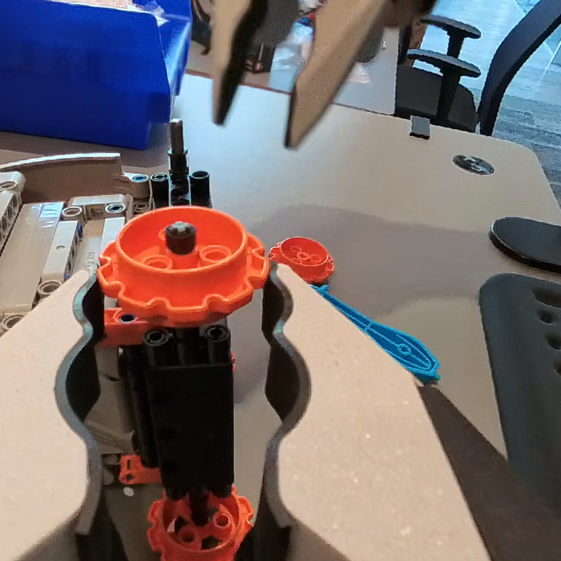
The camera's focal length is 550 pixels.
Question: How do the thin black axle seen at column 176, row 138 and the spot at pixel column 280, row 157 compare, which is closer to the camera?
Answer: The thin black axle seen at column 176, row 138.

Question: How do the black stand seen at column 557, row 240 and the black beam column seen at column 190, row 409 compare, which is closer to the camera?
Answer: The black beam column.

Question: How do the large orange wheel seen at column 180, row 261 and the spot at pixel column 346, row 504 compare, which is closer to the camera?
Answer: The spot at pixel column 346, row 504.

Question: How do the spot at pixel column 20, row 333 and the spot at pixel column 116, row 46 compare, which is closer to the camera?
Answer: The spot at pixel column 20, row 333.

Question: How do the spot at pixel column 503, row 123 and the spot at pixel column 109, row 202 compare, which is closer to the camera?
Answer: The spot at pixel column 109, row 202.

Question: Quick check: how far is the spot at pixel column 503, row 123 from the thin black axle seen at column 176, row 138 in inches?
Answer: 147.4 inches.

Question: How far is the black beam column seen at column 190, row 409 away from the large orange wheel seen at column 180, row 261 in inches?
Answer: 1.6 inches.

